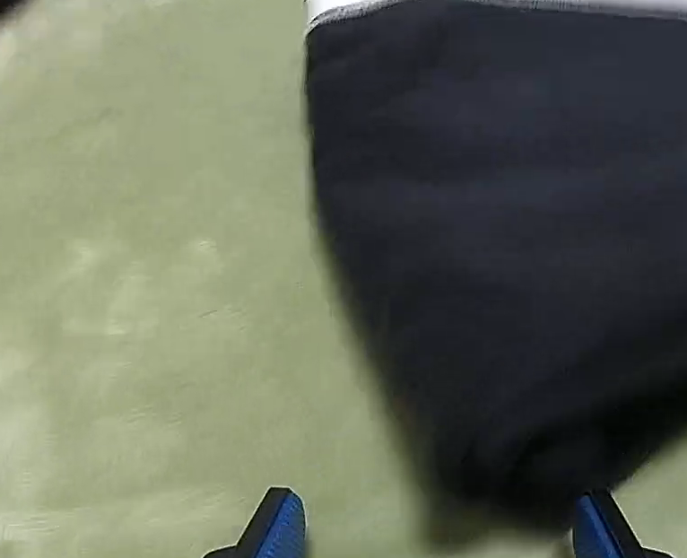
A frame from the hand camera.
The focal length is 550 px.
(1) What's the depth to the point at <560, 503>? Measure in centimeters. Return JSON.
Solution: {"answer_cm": 12.6}
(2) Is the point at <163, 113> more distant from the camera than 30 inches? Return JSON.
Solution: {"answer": false}
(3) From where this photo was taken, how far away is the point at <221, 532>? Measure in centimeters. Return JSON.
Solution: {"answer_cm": 13.8}
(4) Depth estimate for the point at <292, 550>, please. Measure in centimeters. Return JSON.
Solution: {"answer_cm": 11.4}
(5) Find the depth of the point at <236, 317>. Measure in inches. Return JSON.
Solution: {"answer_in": 7.4}
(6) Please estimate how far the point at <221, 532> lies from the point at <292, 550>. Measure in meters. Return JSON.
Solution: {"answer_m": 0.033}
